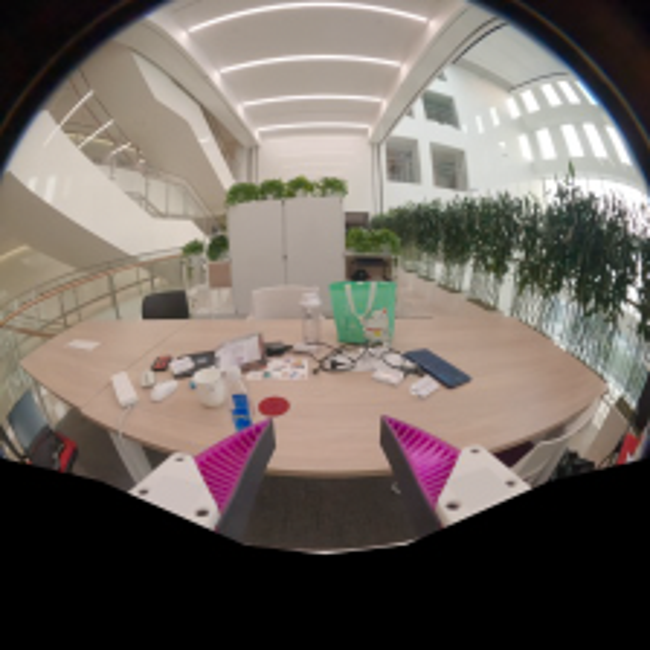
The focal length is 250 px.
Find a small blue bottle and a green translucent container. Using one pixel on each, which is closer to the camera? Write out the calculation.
Small blue bottle: pixel (242, 410), depth ≈ 50.9 cm
Green translucent container: pixel (361, 311), depth ≈ 103.3 cm
Depths: 50.9 < 103.3
Closer to the camera: small blue bottle
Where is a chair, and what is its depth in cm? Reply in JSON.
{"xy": [166, 303], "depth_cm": 176.8}
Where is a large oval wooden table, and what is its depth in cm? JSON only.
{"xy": [349, 422], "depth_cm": 61.9}
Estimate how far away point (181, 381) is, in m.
0.776
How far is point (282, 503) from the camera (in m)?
1.328
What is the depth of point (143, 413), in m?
0.582
